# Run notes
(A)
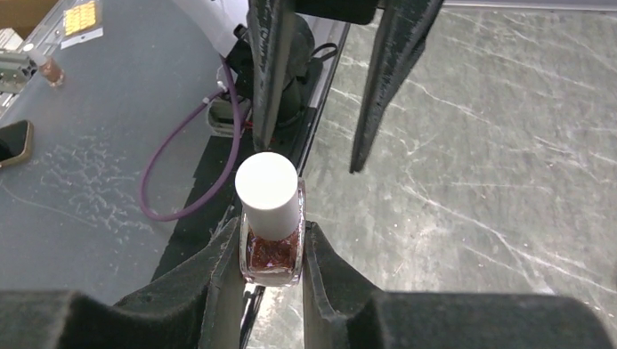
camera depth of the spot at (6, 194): 51.1cm.
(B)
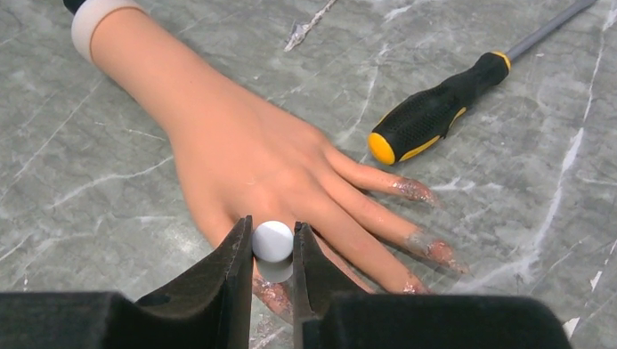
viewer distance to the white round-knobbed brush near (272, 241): 13.5cm.
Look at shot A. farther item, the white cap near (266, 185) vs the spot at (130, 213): The spot at (130, 213).
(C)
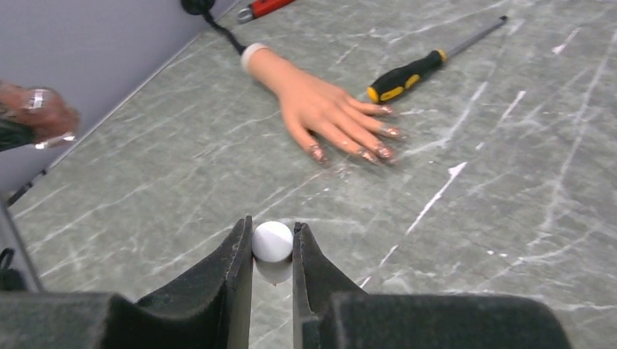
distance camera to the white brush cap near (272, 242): 13.3cm.
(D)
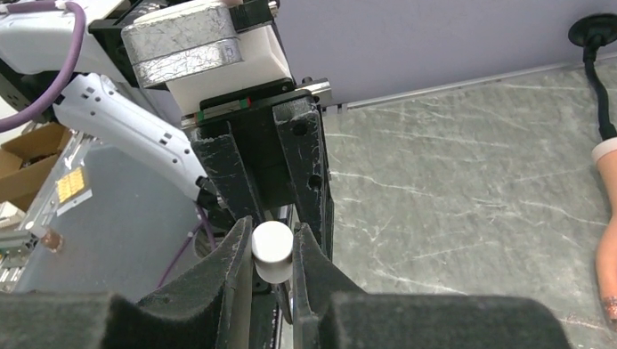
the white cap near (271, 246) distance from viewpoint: 13.4cm.
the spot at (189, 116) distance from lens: 20.2cm.
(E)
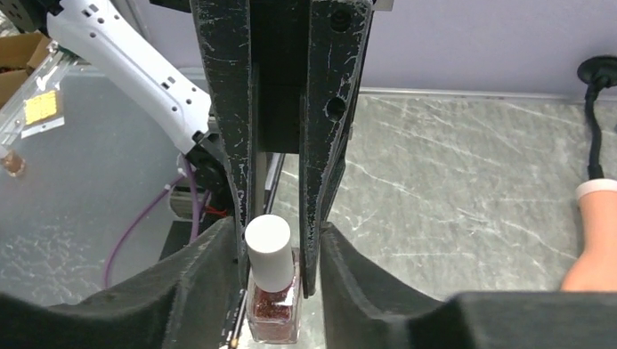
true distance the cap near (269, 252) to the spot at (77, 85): 80.3cm.
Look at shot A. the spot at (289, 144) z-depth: 47.8cm.
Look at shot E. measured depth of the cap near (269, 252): 12.9cm.
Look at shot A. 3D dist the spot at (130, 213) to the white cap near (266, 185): 42.9cm.
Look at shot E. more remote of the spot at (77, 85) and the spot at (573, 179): The spot at (77, 85).
